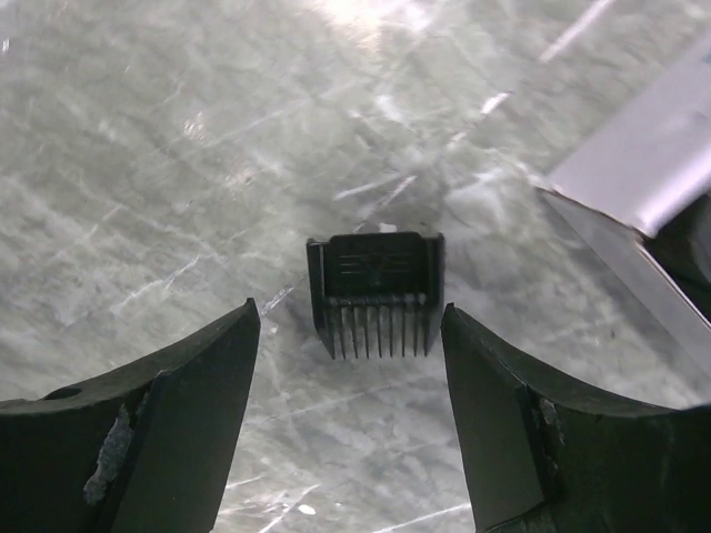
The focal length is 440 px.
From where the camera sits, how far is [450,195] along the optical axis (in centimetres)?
15.8

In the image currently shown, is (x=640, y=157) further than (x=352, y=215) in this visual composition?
No

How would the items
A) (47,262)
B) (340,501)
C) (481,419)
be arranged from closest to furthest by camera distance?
(481,419) → (47,262) → (340,501)

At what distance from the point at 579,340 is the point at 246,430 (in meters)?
0.147

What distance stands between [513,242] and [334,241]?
2.63 inches

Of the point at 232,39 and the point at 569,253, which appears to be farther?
the point at 569,253

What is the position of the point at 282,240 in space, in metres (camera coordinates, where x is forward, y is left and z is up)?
(0.164, 0.030, 0.009)

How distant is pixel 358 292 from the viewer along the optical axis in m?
0.161

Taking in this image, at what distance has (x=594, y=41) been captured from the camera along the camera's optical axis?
0.140 meters

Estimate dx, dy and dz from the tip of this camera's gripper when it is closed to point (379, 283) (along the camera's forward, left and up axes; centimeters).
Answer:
(1.0, -1.1, 1.1)

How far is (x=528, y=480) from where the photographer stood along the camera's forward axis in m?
0.071

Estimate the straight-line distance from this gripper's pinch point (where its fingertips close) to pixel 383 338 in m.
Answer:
0.030

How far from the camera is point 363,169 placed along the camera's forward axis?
0.509 ft

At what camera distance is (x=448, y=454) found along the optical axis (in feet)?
0.642

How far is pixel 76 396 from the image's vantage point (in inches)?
2.88

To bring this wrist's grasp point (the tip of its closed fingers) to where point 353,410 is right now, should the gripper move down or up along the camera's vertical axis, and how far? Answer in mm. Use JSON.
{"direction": "down", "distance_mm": 45}

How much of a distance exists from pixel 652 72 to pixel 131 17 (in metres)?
0.172

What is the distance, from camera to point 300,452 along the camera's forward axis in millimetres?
196

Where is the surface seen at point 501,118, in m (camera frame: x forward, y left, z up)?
(0.149, -0.047, 0.050)

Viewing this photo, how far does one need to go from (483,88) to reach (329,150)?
0.184ft

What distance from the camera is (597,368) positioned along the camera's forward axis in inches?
7.09

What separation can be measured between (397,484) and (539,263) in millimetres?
120

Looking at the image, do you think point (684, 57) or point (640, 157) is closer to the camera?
point (640, 157)

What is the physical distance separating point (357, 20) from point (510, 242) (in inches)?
3.68

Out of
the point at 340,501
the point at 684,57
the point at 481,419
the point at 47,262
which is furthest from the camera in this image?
the point at 340,501

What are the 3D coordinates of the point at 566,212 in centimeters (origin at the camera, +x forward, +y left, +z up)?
(15.4, -7.2, 1.8)

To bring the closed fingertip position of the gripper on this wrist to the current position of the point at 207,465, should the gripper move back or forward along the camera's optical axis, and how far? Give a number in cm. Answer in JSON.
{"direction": "back", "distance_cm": 4.5}
